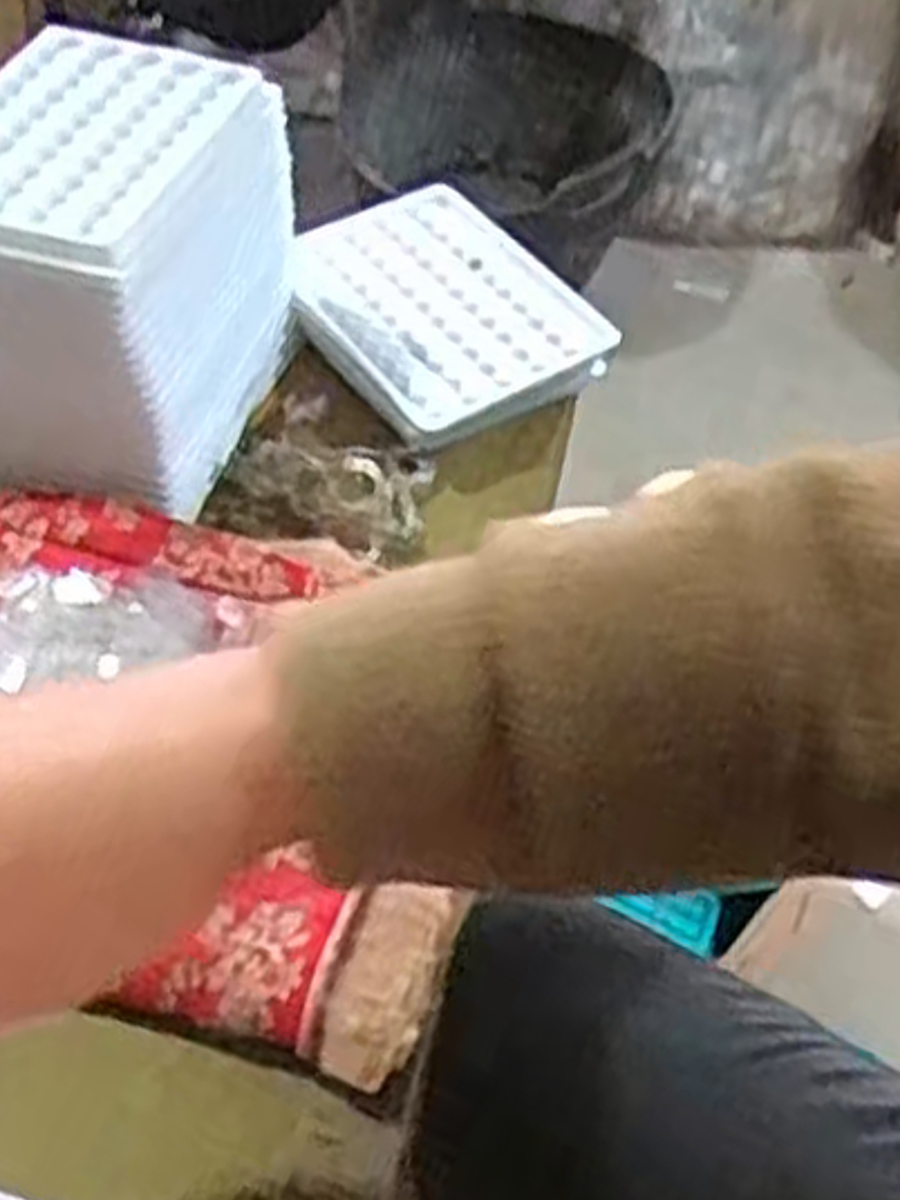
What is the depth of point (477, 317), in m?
0.61
